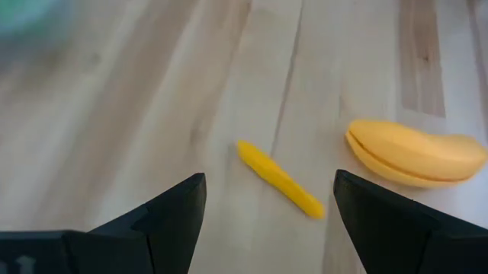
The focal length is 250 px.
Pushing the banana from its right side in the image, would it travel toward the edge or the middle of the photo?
the middle
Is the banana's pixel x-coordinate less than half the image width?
no
